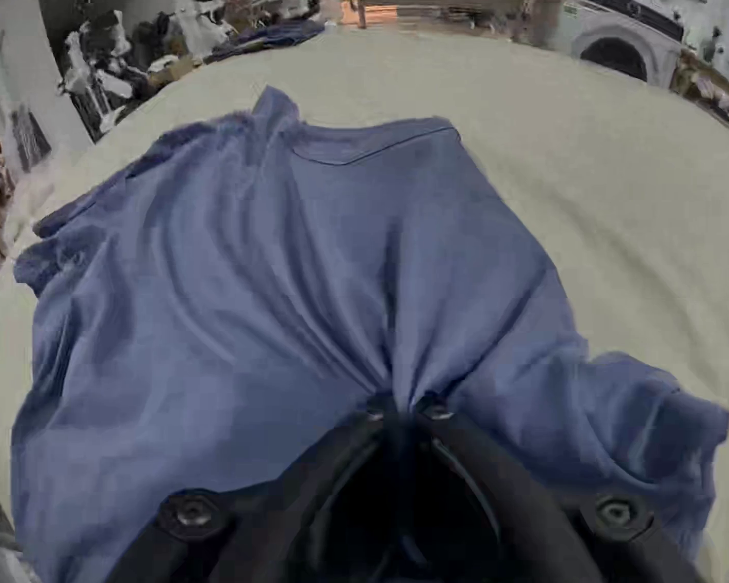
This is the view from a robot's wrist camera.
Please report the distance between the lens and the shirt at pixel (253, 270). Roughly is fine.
Approx. 16 cm.

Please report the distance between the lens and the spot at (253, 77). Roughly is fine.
Approx. 47 cm.

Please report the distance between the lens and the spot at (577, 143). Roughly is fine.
Approx. 26 cm.

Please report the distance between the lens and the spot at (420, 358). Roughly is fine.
Approx. 12 cm.

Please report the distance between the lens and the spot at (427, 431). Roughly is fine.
Approx. 8 cm.

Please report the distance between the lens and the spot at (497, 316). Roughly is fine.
Approx. 12 cm.

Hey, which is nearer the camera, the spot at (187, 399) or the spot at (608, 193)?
The spot at (187, 399).

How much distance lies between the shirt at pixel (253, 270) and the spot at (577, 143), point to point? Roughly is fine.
Approx. 38 cm.

